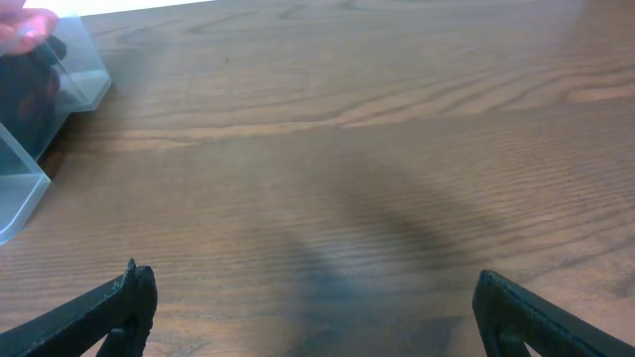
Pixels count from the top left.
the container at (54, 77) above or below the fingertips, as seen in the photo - Above.
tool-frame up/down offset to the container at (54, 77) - 0.028 m up.
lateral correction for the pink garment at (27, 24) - Left.
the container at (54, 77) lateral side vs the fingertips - Left.
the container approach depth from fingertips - 0.271 m.
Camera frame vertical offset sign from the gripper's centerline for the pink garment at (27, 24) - Up.
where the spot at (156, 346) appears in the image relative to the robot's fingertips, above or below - Below.
